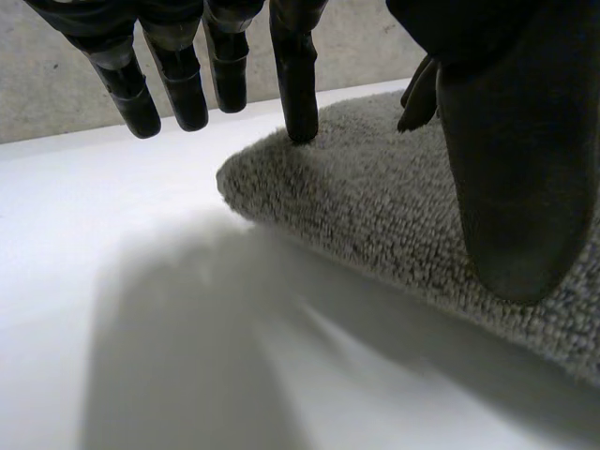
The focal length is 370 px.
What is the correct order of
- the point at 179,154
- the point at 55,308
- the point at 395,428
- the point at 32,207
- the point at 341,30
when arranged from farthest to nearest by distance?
the point at 341,30 > the point at 179,154 > the point at 32,207 > the point at 55,308 > the point at 395,428

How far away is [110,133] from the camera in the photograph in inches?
21.56

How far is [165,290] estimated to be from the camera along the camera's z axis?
0.182m

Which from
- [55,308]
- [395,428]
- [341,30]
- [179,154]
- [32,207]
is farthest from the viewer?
[341,30]

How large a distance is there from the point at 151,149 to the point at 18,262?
234 millimetres

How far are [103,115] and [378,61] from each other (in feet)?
1.834

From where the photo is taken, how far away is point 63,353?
0.147 m

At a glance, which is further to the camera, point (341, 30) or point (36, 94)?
point (341, 30)

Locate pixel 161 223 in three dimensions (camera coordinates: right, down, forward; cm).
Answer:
(-9.3, -0.3, 24.6)

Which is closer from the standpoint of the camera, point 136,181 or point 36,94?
point 136,181

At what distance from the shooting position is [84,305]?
6.88 inches

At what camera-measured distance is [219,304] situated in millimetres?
171

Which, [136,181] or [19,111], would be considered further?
[19,111]

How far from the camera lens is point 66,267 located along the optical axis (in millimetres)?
206

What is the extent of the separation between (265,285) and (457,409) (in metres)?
0.097

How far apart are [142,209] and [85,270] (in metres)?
0.077

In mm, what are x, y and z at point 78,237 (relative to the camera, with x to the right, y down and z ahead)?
(-145, 6, 238)

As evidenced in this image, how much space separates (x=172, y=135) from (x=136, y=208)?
24.3 centimetres

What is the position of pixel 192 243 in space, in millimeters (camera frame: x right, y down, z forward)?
(-65, 9, 220)

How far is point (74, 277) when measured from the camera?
0.645ft

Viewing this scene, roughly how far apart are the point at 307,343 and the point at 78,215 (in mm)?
214

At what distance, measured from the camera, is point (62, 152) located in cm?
45.5

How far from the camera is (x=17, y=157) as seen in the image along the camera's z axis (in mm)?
453
